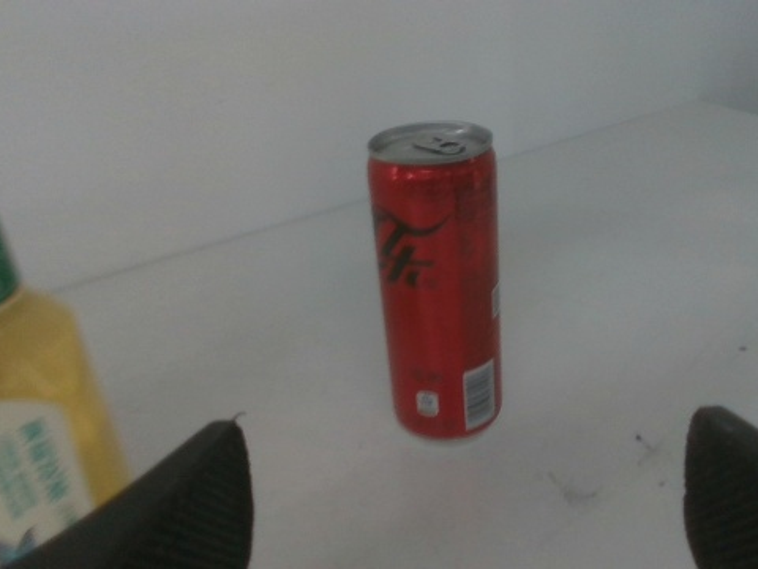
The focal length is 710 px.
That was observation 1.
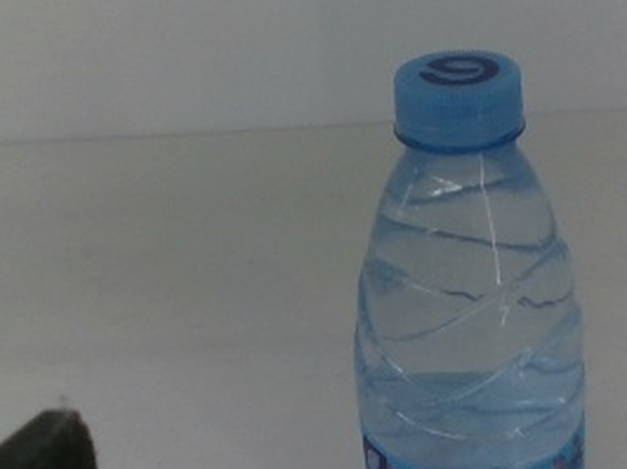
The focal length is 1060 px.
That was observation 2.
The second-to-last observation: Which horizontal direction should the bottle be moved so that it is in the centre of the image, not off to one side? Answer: right
